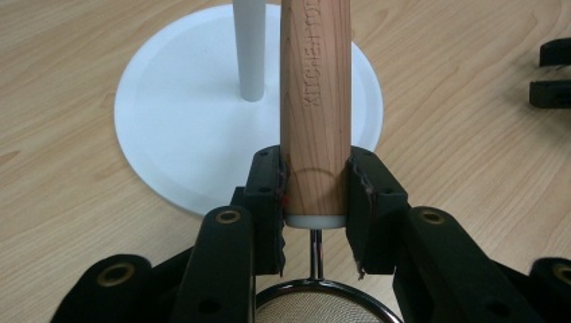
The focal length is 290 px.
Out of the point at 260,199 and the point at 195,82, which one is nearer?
the point at 260,199

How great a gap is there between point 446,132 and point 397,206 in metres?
0.200

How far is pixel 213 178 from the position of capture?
0.669 feet

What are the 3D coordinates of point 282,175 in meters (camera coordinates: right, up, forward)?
(-0.001, -0.004, 0.092)

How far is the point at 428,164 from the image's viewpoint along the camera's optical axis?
22.9 cm

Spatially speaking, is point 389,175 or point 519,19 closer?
point 389,175

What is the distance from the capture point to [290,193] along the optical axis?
0.317 feet

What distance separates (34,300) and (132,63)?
0.578 ft

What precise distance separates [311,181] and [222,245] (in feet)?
0.134

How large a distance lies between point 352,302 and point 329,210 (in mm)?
29

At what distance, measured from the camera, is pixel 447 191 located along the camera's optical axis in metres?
0.220

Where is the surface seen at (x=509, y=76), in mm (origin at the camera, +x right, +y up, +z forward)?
(212, 81, 275)

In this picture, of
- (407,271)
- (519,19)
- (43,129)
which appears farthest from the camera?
(519,19)

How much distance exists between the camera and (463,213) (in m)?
0.214

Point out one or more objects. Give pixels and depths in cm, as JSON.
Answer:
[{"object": "pole", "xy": [248, 46], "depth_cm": 18.7}, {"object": "strainer", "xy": [317, 306], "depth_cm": 9.0}]

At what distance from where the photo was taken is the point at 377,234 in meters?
0.078

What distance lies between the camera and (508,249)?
20.4cm

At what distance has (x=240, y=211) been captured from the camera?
2.91 inches
